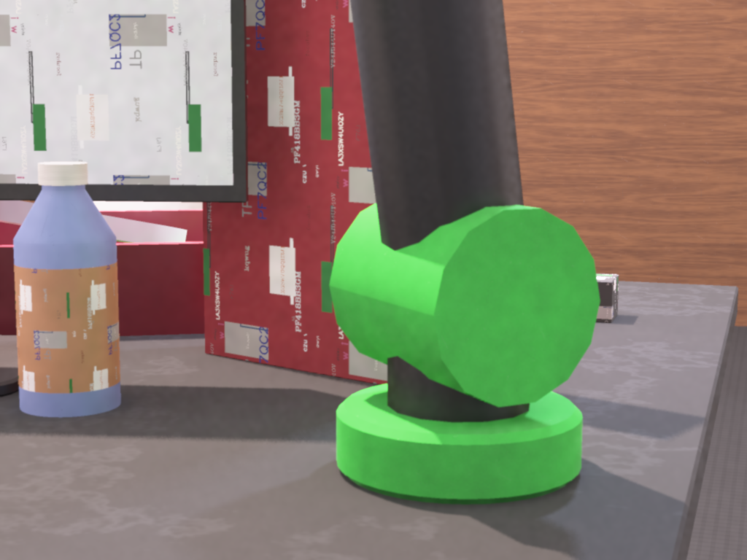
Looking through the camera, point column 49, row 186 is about 31 inches away.
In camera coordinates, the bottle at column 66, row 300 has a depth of 31 inches.
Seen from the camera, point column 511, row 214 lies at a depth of 25 inches.
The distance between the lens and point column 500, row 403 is 25 inches.
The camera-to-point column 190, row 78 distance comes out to 35 inches.
